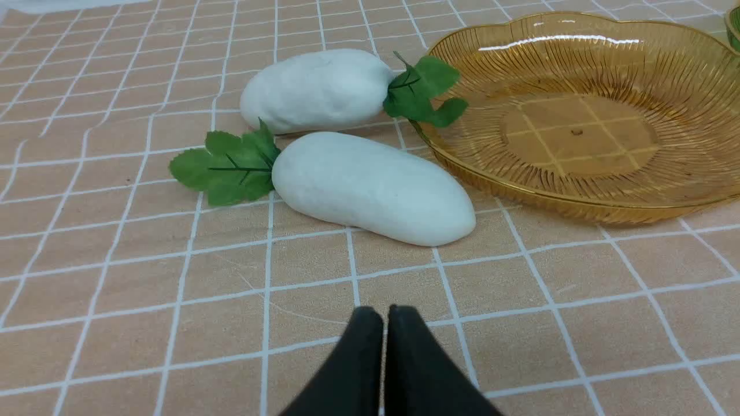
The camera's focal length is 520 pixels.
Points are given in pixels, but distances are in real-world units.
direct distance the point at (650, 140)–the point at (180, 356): 12.6 inches.
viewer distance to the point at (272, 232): 12.0 inches.
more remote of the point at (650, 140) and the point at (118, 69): The point at (118, 69).
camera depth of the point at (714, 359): 9.0 inches.
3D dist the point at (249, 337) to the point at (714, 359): 8.3 inches.
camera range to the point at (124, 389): 9.3 inches.
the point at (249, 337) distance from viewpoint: 9.9 inches.
